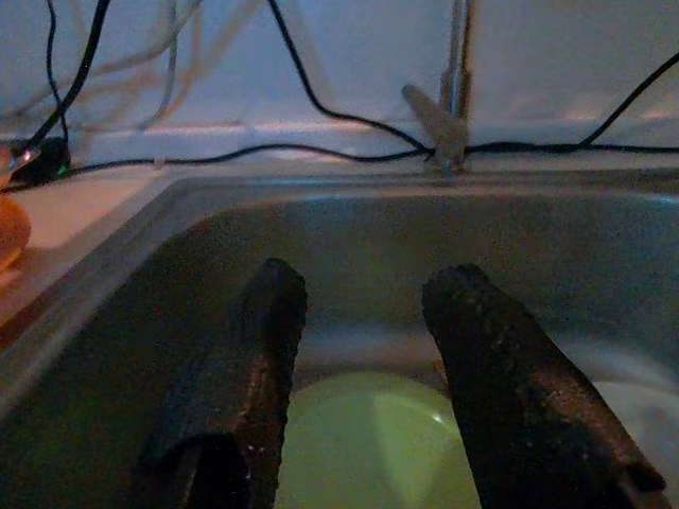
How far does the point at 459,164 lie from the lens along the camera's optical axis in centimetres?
39.7

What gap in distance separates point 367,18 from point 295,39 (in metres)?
0.070

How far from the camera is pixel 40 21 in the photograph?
39.1 cm

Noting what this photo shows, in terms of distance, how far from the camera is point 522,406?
2.42 inches

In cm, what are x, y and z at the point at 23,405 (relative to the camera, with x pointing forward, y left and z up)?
(17.8, 13.3, -6.6)

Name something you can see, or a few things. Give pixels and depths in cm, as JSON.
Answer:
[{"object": "faucet", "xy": [450, 84], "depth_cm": 37.4}]

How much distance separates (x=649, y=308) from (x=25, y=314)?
1.530 ft

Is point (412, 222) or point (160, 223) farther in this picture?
point (412, 222)

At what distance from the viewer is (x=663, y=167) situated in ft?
1.278

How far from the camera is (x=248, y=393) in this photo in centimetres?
6.0

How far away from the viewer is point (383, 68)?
0.411 m

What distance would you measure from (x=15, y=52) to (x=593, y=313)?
0.606 metres

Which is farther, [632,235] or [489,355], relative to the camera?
[632,235]

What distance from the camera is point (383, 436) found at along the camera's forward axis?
1.093 feet

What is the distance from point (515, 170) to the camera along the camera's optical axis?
399mm

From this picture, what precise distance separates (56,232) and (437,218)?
1.012ft

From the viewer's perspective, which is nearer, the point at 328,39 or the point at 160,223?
the point at 160,223

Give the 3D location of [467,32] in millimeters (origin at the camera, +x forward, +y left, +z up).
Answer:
(354, -109, 183)
